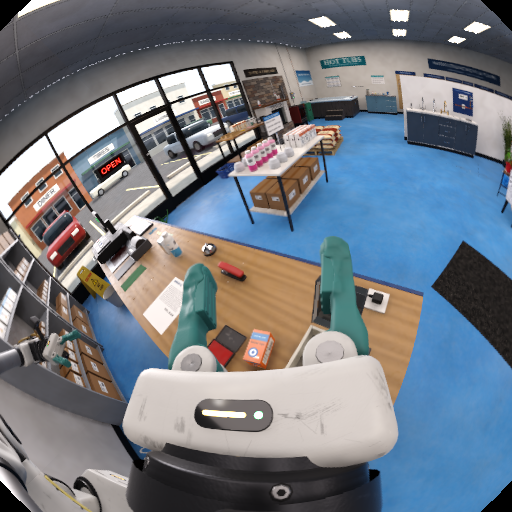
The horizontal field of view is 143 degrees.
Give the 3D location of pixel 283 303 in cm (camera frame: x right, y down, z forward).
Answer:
(10.5, 18.1, 76.4)

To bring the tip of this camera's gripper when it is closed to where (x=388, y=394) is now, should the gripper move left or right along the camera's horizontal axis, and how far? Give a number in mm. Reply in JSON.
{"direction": "right", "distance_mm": 24}

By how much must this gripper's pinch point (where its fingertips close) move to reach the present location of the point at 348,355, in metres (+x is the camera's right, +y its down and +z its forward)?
(0.024, 0.026, -0.068)

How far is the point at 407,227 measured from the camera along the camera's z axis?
1.91 meters

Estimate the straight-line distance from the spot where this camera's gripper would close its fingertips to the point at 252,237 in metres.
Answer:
2.50

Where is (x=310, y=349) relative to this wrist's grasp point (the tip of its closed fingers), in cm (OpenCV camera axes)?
(1.2, 2.5, -6.2)

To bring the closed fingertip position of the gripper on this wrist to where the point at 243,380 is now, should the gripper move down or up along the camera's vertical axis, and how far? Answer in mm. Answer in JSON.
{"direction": "down", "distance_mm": 25}

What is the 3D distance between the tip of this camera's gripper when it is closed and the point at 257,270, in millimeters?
806

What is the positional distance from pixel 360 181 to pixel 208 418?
137.00 inches

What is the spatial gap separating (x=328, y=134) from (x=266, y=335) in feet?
14.32

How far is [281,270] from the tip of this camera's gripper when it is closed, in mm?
770

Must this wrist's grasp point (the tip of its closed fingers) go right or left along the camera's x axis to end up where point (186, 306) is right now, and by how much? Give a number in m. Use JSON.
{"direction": "left", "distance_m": 0.041}

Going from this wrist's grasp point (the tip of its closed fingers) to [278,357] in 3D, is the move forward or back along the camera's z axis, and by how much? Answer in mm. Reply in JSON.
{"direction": "forward", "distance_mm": 497}

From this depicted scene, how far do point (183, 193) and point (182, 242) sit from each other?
3.41 meters

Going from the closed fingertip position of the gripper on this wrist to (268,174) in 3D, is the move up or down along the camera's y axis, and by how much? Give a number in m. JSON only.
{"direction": "up", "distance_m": 0.830}

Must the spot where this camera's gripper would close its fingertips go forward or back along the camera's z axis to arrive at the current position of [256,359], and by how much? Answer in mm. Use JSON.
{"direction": "forward", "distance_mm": 446}

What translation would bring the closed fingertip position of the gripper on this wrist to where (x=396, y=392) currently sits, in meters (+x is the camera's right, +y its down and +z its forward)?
(0.406, 0.394, 0.283)

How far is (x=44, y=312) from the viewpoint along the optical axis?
1.30 meters

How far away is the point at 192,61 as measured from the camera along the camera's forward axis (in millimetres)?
3092

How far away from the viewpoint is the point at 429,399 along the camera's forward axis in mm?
798
